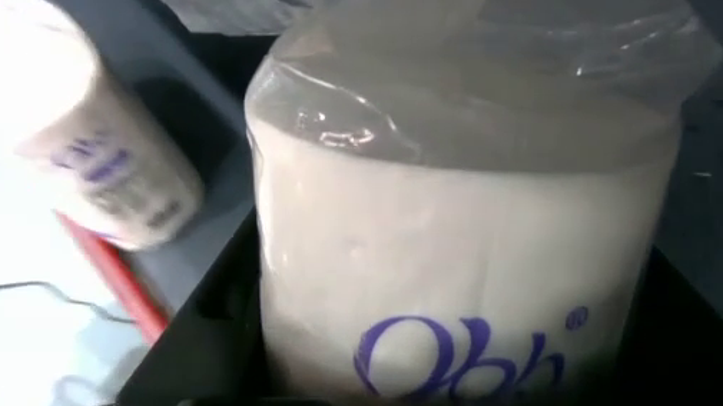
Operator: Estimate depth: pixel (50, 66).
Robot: ~22.1 cm.
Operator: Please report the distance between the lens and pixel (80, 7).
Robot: ~45.5 cm.
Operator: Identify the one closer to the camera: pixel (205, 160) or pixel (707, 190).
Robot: Pixel (707, 190).
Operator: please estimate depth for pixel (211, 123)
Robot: ~38.6 cm.
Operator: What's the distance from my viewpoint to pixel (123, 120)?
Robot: ~24.6 cm.
